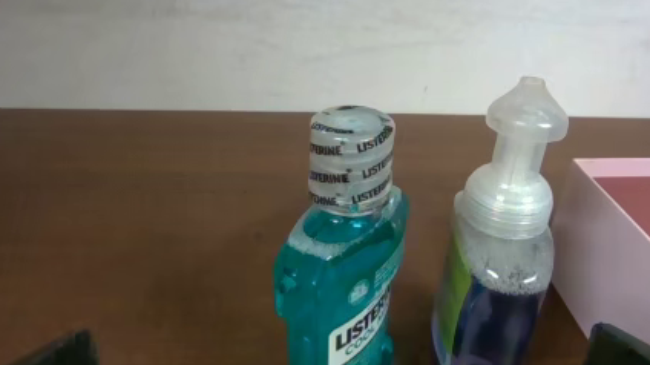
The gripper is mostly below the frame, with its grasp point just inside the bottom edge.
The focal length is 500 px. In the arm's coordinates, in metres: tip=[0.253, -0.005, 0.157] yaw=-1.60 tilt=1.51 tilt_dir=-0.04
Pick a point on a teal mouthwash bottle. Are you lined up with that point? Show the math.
Teal mouthwash bottle: at (339, 258)
Where the gripper would land if it went straight down: below the image
Gap right in the image ≈ 0.001 m
Gap up in the image ≈ 0.077 m
Image right, in the arm's axes = (cos(yaw), sin(yaw)) = (cos(-1.60), sin(-1.60)) = (-0.029, -1.000)
Image up, in the arm's axes = (-sin(yaw), cos(yaw)) = (1.000, -0.029)
Move = gap right * image right + gap up * image up = 0.001 * (-0.029, -1.000) + 0.077 * (1.000, -0.029) = (0.077, -0.003) m
Goal = tip + move = (0.253, -0.005) + (0.077, -0.003) = (0.330, -0.008) m
Length of the move = sqrt(0.077^2 + (-0.003)^2) = 0.077 m
Lined up (within 0.02 m)? 0.077 >= 0.02, so no
